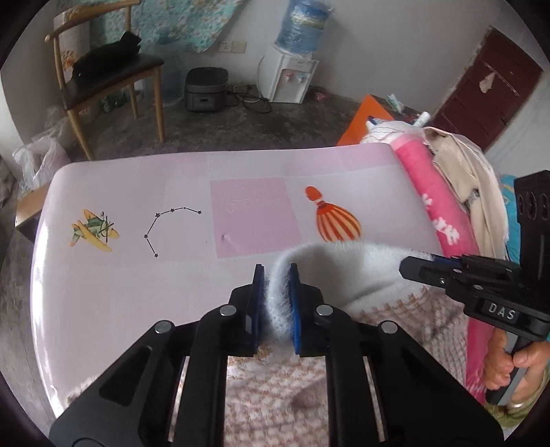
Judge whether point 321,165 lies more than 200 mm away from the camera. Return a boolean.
True
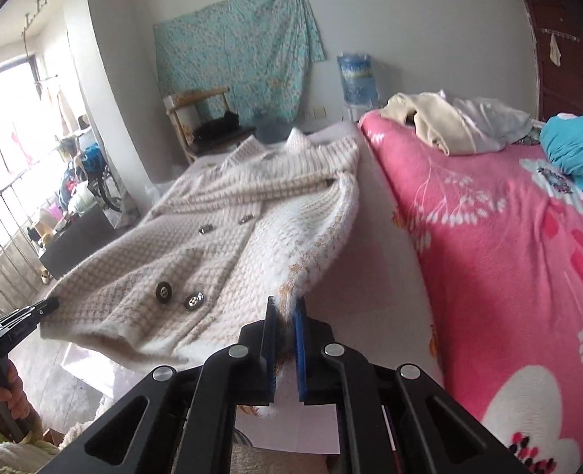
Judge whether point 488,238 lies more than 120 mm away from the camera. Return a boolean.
True
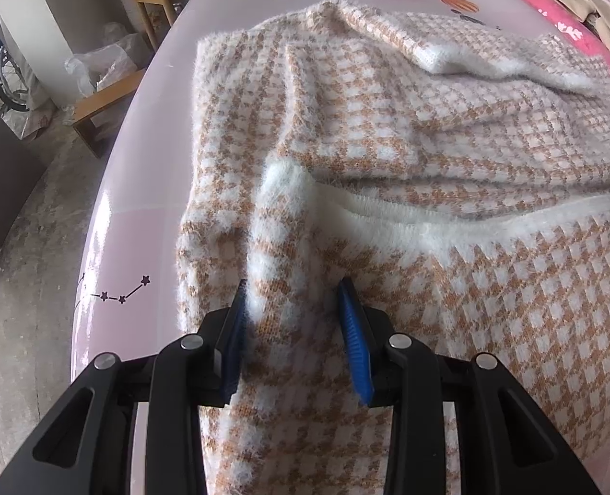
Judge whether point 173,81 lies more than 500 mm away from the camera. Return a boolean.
False
